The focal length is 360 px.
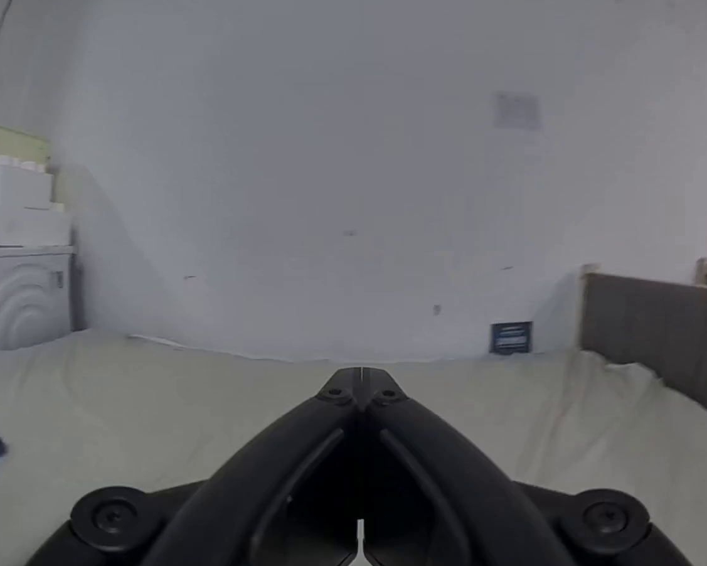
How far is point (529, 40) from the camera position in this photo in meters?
1.183

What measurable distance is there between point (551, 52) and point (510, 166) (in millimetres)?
614

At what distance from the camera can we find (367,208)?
1.301 m

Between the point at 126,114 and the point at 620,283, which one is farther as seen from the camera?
the point at 126,114

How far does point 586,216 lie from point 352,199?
0.981 m

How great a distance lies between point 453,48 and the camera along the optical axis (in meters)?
1.209

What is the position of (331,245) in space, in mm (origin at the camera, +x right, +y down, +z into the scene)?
(-82, -138, 1321)

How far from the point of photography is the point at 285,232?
1.325 meters

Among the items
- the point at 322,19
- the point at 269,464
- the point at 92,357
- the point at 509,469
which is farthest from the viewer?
the point at 322,19

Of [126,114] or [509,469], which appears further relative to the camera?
[126,114]

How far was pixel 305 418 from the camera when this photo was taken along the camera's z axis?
3.34 inches

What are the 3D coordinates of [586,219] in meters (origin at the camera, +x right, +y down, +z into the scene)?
(0.971, -0.226, 1.264)

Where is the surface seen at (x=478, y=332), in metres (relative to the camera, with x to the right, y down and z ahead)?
(0.481, 0.205, 1.328)

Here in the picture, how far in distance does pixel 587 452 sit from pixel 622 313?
58.9cm

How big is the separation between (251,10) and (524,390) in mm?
1807

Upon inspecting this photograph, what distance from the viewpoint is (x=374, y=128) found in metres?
1.268

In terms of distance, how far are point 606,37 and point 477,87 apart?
2.740 feet

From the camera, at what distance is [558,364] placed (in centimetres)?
104.9

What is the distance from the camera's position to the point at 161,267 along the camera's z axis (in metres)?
1.364

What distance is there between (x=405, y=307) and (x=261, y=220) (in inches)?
25.06

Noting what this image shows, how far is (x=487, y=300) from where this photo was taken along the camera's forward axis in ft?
4.315

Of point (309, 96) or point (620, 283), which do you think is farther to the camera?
point (309, 96)

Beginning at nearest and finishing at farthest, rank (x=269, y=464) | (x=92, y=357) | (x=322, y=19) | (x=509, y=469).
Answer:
1. (x=269, y=464)
2. (x=509, y=469)
3. (x=92, y=357)
4. (x=322, y=19)
